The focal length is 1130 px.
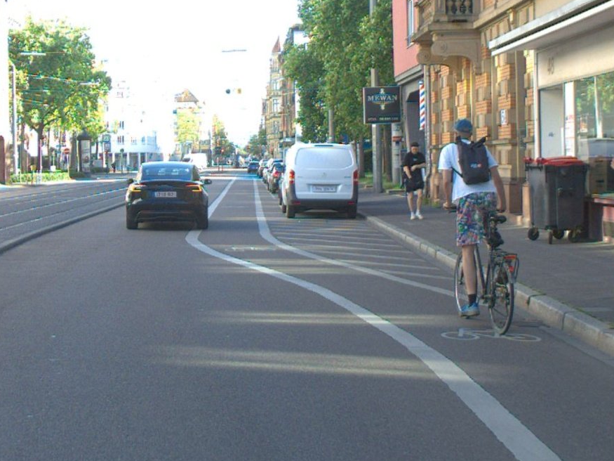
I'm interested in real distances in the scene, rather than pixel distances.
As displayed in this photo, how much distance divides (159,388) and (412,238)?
14.4 m

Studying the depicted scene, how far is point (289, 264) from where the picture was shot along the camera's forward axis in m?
17.7

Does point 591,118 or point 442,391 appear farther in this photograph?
point 591,118

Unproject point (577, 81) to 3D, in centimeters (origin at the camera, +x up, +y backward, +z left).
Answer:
(242, -1963, -460)

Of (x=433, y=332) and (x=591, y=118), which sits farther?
(x=591, y=118)

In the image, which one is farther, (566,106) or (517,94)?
(517,94)

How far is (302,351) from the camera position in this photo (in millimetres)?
9538

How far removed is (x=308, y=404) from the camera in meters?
7.46

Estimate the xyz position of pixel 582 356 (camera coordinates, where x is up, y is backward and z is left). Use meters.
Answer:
(-0.98, -9.65, -2.26)

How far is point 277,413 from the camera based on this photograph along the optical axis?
715 centimetres

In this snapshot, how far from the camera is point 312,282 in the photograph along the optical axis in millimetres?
15304

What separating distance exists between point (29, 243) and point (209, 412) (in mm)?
15119

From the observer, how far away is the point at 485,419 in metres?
7.06

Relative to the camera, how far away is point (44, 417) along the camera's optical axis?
7.01 metres

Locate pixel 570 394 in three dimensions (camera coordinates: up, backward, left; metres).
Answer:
(-1.07, -8.08, -1.81)

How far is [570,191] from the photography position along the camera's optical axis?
62.5 feet

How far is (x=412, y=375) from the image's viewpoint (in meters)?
8.61

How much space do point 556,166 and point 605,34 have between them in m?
2.16

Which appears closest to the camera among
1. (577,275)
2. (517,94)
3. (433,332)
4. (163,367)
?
(163,367)

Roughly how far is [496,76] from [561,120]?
505 centimetres

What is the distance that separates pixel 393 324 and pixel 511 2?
1332 centimetres

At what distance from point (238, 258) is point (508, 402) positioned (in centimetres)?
1121

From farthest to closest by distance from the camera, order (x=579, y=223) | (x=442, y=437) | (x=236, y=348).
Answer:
(x=579, y=223)
(x=236, y=348)
(x=442, y=437)
